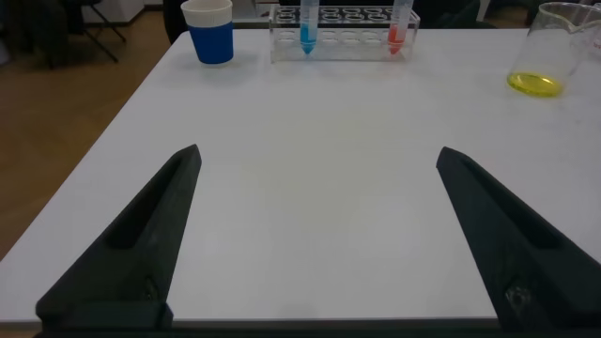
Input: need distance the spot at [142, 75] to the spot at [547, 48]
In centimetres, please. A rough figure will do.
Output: about 218 centimetres
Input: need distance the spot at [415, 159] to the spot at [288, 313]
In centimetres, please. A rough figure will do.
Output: about 22 centimetres
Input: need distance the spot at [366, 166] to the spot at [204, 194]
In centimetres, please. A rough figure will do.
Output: about 17 centimetres
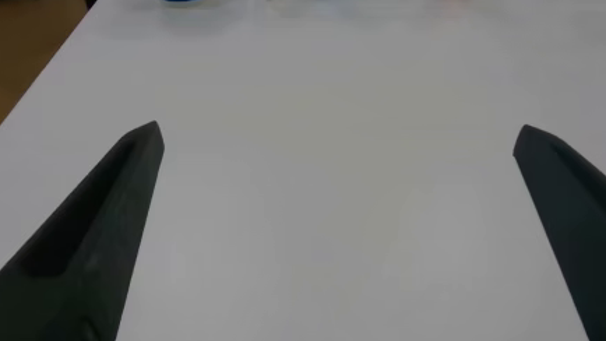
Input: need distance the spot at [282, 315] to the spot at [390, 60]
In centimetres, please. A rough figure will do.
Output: about 26 centimetres
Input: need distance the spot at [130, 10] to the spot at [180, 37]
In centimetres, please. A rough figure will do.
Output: about 9 centimetres
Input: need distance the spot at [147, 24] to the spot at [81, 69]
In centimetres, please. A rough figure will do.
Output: about 9 centimetres
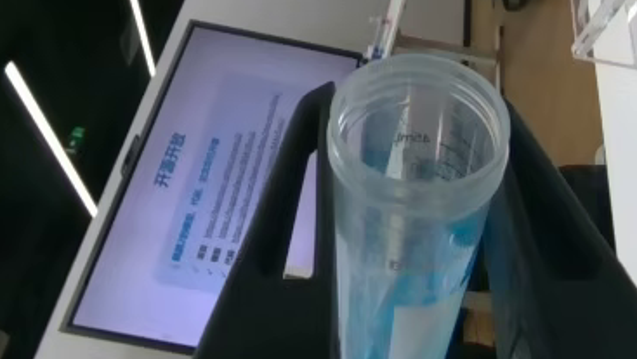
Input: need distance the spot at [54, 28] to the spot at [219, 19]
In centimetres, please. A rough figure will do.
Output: about 179 centimetres
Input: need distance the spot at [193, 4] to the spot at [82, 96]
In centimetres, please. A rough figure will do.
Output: about 193 centimetres
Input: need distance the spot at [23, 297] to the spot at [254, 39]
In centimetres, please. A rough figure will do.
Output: about 333 centimetres
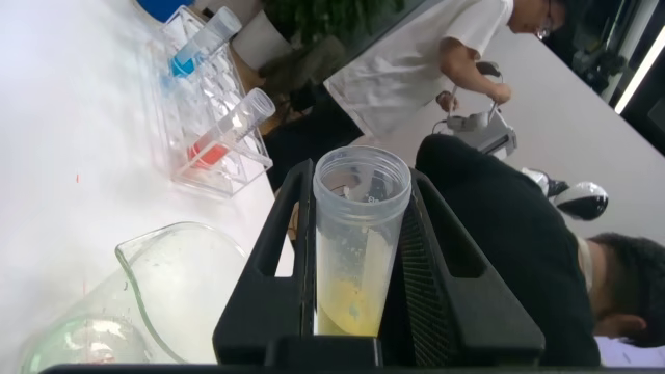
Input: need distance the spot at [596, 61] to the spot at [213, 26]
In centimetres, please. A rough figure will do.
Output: about 495 centimetres
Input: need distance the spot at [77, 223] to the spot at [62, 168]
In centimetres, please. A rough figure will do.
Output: about 5 centimetres
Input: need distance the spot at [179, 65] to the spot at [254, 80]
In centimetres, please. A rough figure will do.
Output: about 259 centimetres
